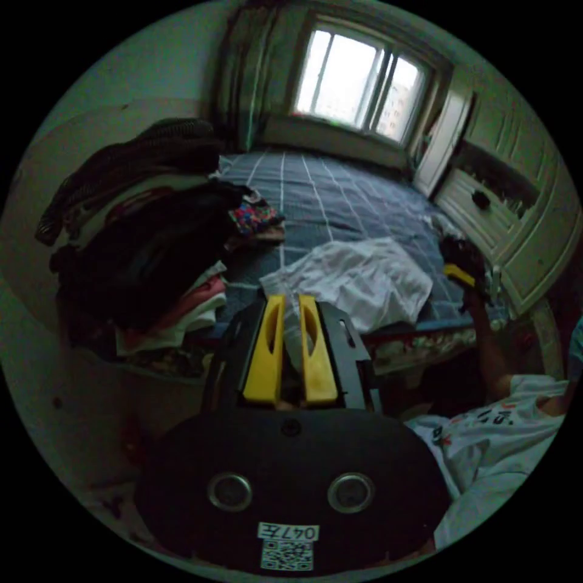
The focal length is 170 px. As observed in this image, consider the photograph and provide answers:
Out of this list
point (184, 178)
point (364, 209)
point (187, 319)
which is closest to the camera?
point (184, 178)

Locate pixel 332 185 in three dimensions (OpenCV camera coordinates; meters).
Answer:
(0.267, -0.757, 1.015)

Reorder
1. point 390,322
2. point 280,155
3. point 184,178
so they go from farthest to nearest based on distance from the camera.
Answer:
point 280,155
point 390,322
point 184,178

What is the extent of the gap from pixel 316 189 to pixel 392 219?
1.673 feet

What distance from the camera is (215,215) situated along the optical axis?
0.960 ft

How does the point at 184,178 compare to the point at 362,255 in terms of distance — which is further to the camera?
the point at 362,255

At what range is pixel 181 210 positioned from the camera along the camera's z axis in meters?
0.228

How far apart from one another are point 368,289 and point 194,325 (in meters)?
0.462

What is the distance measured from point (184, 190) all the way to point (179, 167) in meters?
0.043

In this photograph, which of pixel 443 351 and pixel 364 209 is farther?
pixel 364 209

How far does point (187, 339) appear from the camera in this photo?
33.3 centimetres

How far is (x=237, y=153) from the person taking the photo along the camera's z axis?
1244 mm

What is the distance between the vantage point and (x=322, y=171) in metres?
1.182

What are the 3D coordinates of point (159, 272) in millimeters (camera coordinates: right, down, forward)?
(-233, -42, 243)

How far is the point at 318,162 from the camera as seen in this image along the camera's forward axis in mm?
1359

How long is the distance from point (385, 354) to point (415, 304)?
0.724ft

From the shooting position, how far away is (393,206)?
3.512 ft

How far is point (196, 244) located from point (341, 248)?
448 millimetres

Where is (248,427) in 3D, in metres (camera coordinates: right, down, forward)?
(-0.015, 0.043, 0.046)

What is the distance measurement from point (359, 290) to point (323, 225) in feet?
1.169

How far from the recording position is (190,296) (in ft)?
1.123

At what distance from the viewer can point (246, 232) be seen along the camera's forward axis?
0.447 m
